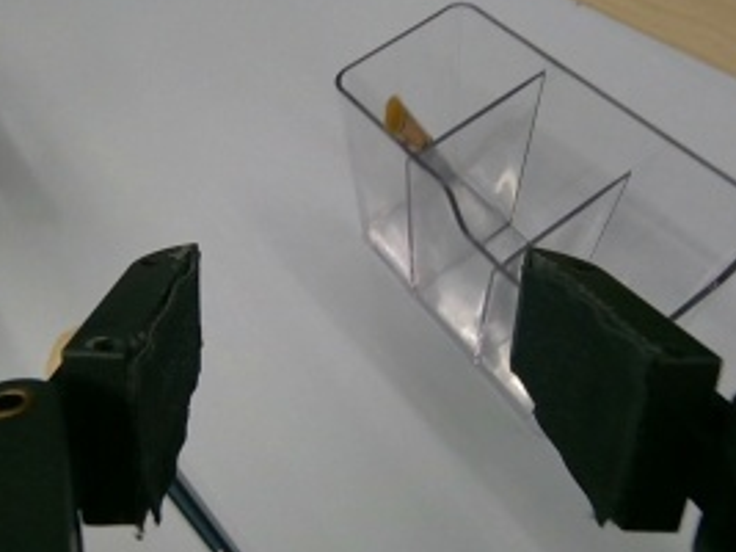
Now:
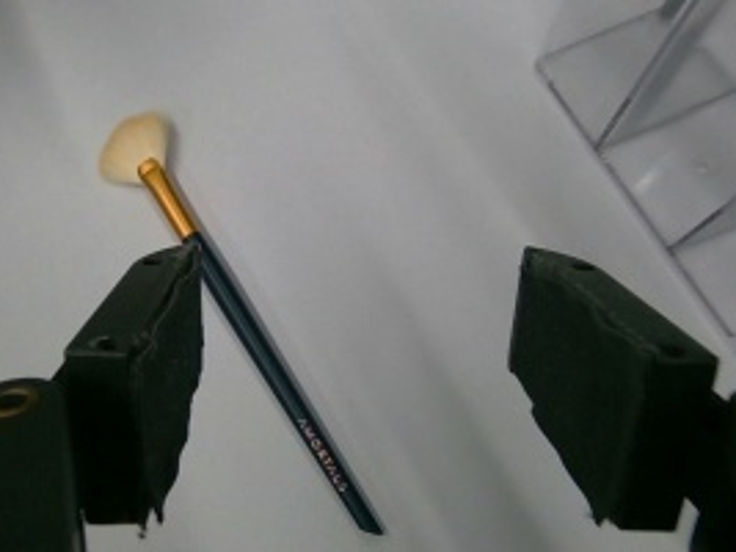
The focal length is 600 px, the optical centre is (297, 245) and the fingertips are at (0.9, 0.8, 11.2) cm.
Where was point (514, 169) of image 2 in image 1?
[357, 318]
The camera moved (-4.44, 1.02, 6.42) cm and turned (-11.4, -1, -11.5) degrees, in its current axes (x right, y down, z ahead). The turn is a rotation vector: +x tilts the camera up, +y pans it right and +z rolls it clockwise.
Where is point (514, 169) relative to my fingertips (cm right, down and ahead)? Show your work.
Same point in image 1: (357, 318)
Lens distortion: small
Corrected for the turn = (357, 318) rotated by (11.4, 1, 11.5) degrees = (363, 210)
Disparity in x = 363 − 514 = -151 px
Pixels from centre = 363 − 297 = 66 px
Depth = (focal length × move right − pixels from centre × move ahead) ÷ disparity = (600 × (-4.44) − 66 × 6.42) ÷ (-151) = (-2664 − 423.72) ÷ (-151) = -3087.72 ÷ (-151) = 20.4 cm
Right of the camera = (x − centre x) × depth ÷ focal length = (514 − 297) × 20.4 ÷ 600 = 7.4 cm
Down from the camera = (y − centre y) × depth ÷ focal length = (169 − 245) × 20.4 ÷ 600 = -2.6 cm
Offset = (right, down, depth) − fingertips = (7.4, -2.6, 20.4) − (0.9, 0.8, 11.2) = (6.5, -3.4, 9.2) cm
Would closing now pinch that exact spot? no
